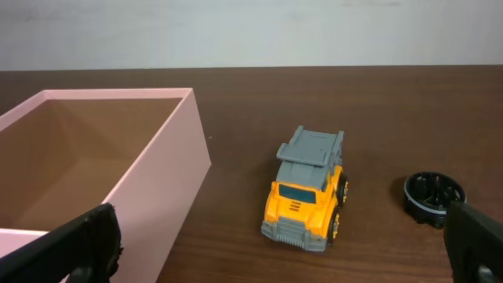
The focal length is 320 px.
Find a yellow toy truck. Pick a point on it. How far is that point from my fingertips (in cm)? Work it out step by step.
Where the fingertips would meet: pixel (272, 221), depth: about 9.5 cm
Yellow toy truck: pixel (310, 185), depth: about 25.8 cm
Ahead = object depth - fingertip depth = 25.8 - 9.5 = 16.3 cm
Right of the fingertips: about 3.0 cm
Down from the fingertips: about 3.1 cm
Total distance = sqrt(ahead^2 + right^2 + down^2) = sqrt(16.3^2 + 3.0^2 + 3.1^2) = 16.9 cm
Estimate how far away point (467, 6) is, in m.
0.555
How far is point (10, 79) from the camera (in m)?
0.704
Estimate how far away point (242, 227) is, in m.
0.303
